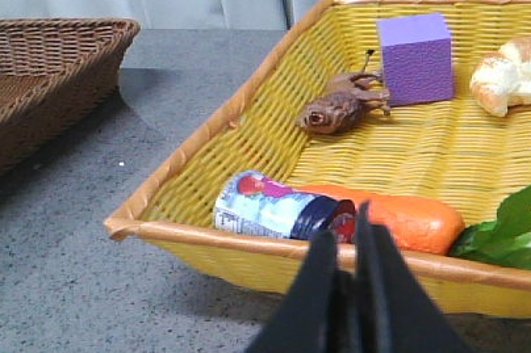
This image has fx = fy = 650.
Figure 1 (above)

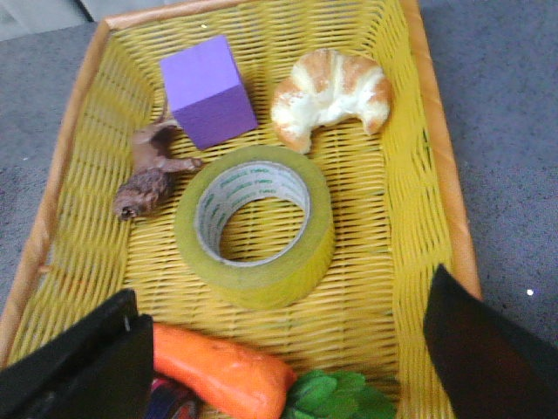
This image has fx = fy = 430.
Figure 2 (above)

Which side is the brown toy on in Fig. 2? left
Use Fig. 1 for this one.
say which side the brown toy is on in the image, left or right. right
